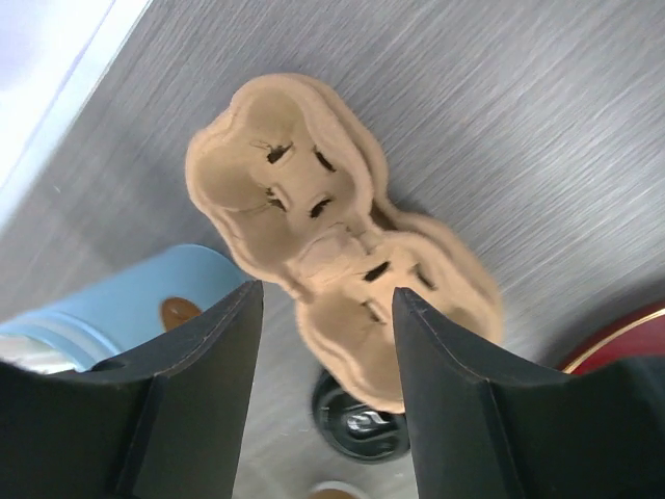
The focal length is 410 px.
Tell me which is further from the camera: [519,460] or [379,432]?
[379,432]

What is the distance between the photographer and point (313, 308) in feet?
0.816

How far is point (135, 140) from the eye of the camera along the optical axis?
0.328m

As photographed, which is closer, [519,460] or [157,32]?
[519,460]

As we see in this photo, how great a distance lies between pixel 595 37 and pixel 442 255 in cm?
16.1

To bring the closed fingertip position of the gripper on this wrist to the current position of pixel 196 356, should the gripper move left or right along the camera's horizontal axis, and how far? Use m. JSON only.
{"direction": "left", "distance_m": 0.025}

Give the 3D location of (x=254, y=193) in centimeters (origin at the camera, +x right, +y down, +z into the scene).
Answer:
(-5.3, -3.6, 26.8)

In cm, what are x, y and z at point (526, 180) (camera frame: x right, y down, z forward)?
(12.6, -4.5, 26.6)

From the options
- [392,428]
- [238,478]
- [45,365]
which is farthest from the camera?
[238,478]

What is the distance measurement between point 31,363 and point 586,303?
0.330m

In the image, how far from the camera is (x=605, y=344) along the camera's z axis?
0.266 m

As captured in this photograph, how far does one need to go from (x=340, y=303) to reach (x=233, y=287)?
0.101 metres

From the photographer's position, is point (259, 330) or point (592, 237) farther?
point (592, 237)

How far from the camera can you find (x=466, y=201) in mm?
279

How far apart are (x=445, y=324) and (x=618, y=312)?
0.776 ft

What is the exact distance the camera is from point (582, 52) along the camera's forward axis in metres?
0.240

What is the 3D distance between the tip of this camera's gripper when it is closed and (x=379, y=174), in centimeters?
10.5

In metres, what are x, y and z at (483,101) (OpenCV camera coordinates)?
(0.096, -0.095, 0.260)

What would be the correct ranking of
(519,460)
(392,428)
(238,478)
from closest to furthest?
1. (519,460)
2. (392,428)
3. (238,478)

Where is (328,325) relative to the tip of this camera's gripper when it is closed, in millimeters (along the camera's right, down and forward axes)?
(0, 30, 106)

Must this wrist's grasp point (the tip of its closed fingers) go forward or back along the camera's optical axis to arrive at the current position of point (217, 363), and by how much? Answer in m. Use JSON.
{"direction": "back", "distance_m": 0.056}

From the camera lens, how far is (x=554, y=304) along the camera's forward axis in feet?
0.926

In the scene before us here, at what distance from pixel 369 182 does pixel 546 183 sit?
0.131 m

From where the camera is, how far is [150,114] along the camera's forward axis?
1.046ft

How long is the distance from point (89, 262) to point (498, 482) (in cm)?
40.2

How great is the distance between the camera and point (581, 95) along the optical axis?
24.5 centimetres

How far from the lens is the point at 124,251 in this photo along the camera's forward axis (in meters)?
0.362
